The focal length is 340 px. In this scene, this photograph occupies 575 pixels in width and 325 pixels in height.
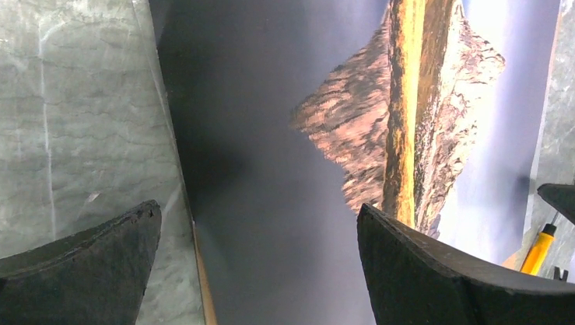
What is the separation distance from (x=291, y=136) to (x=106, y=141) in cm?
9.3

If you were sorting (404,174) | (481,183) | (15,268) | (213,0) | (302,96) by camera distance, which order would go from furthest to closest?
1. (481,183)
2. (404,174)
3. (302,96)
4. (213,0)
5. (15,268)

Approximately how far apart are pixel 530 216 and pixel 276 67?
444 millimetres

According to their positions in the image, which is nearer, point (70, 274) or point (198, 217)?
point (70, 274)

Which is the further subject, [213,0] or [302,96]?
[302,96]

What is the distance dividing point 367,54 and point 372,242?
0.415 ft

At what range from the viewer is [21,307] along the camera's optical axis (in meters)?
0.06

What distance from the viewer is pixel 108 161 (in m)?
0.13

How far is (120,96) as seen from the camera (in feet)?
0.43

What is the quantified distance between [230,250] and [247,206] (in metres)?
0.03

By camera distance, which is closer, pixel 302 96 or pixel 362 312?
pixel 302 96

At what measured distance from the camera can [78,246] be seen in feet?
0.29

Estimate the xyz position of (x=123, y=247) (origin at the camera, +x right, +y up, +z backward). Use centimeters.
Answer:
(-5.5, -2.9, -11.0)

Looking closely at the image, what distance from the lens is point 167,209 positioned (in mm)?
152

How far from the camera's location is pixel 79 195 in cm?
12.9

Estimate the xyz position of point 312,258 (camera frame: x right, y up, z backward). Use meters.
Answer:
(0.016, -0.062, -0.217)

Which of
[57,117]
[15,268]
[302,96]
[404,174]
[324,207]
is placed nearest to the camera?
[15,268]

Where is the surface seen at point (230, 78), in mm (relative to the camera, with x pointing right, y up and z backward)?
(-27, 40, -158)

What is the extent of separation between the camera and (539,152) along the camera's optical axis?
420 millimetres

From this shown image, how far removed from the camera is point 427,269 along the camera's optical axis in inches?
3.22

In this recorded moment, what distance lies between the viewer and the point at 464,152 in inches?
11.84

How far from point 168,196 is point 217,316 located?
0.08 metres

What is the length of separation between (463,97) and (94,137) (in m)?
0.27
